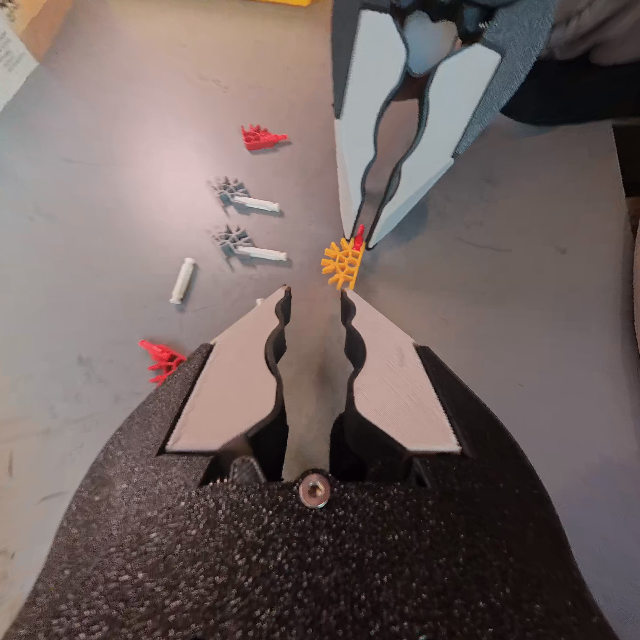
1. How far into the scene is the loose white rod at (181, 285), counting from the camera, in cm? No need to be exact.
About 18cm.
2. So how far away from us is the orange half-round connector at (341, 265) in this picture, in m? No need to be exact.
About 0.17m.
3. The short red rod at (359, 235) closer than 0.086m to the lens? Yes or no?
No.
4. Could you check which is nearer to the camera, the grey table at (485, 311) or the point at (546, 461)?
The point at (546, 461).
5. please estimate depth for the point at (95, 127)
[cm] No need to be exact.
About 24cm.
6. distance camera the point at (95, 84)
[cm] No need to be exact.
About 25cm.
